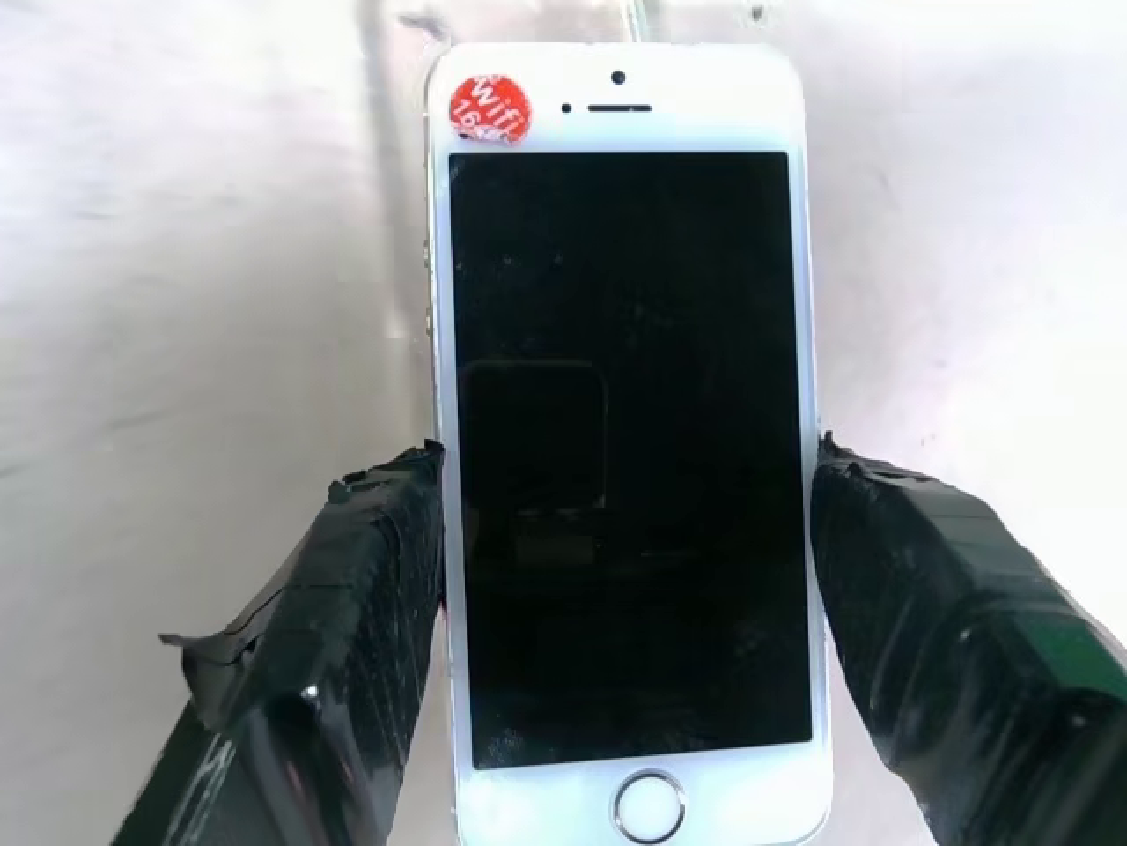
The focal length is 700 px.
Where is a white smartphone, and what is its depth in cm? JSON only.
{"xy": [620, 441], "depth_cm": 9.5}
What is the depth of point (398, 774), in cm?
7.3
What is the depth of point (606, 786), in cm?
9.2
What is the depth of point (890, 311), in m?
0.136
